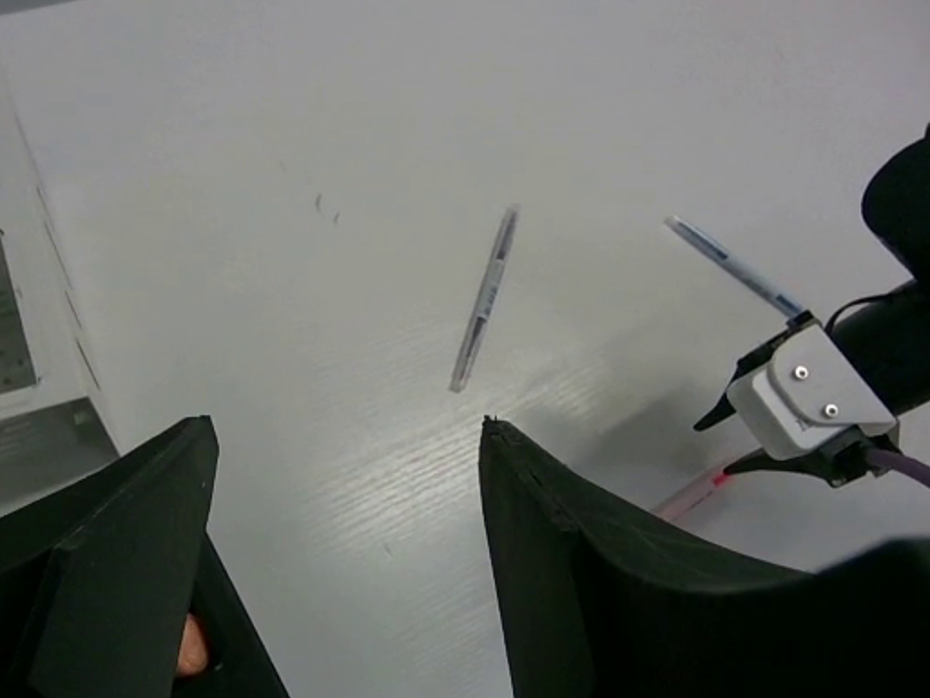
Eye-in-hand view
> What's the distance between the gripper's fingertips and the grey pen at [484, 300] in mm? Tell me briefly.
Distance from the claw tips to the grey pen at [484, 300] is estimated at 358 mm.
